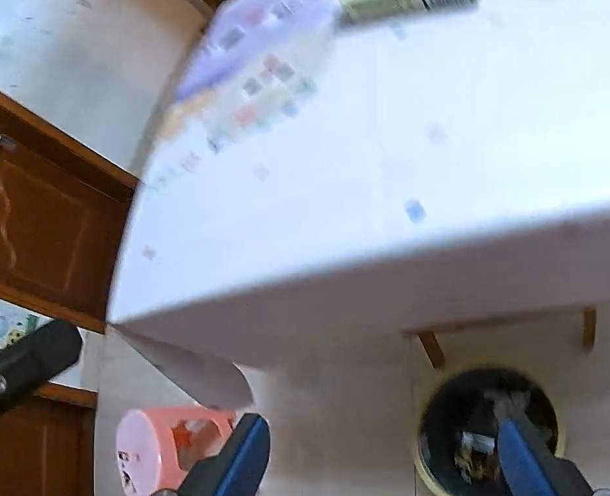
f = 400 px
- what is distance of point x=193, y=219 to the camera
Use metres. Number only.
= 0.368
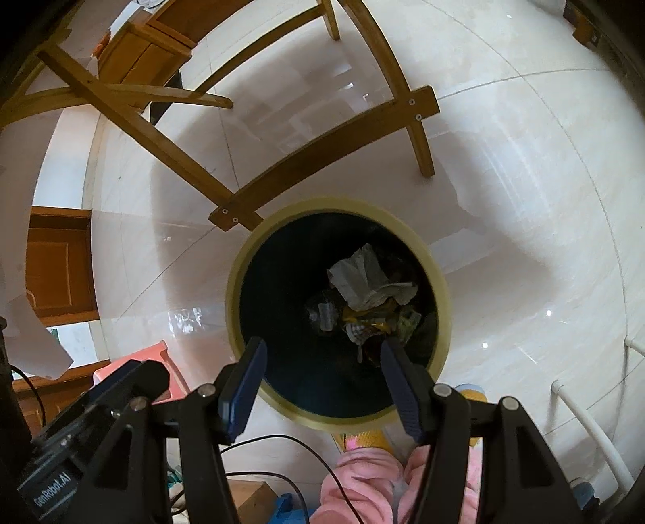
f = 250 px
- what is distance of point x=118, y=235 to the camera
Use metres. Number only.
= 0.924
